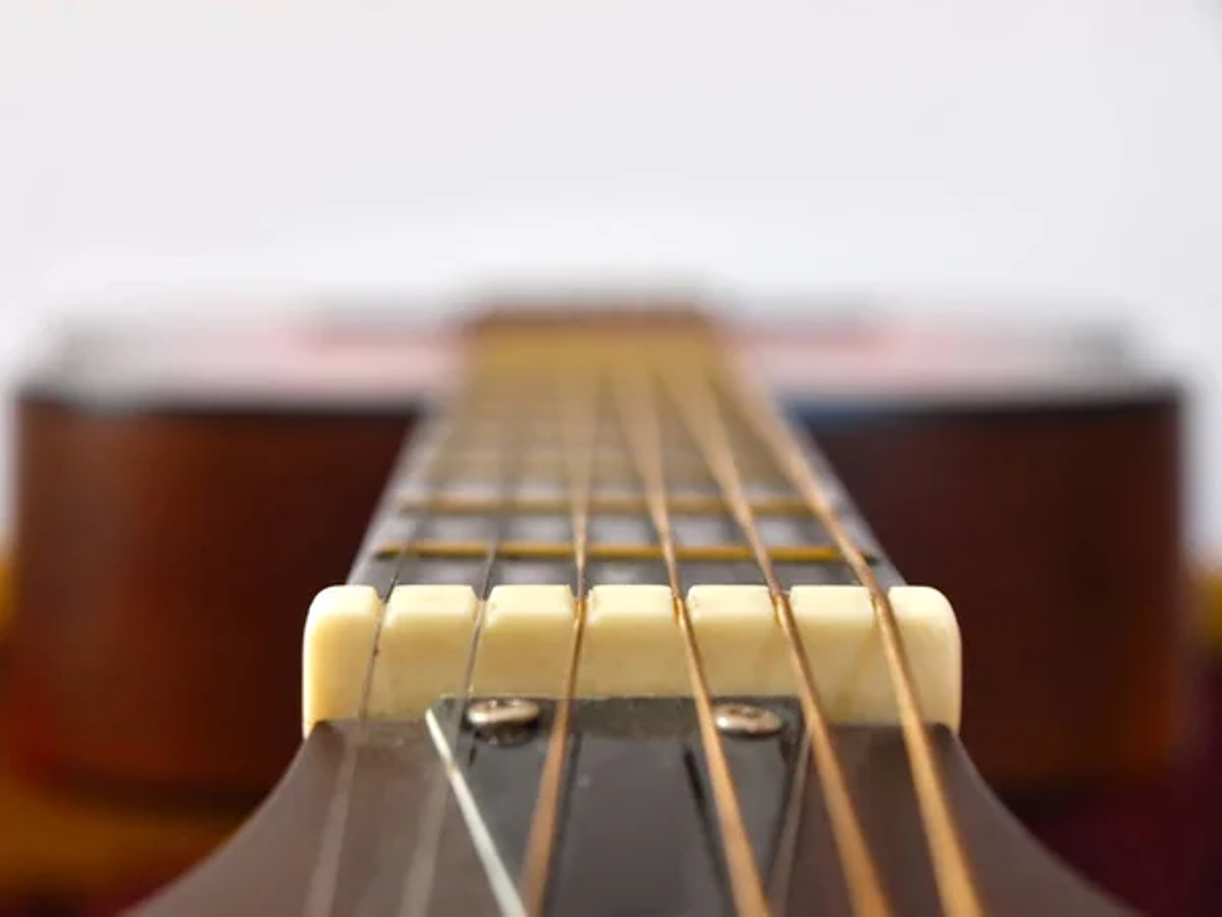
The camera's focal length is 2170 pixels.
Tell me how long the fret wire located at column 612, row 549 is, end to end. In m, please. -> about 0.038 m
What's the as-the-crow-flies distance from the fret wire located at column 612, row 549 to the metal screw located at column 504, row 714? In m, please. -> about 0.032 m
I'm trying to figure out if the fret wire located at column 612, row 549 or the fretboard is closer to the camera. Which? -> the fret wire
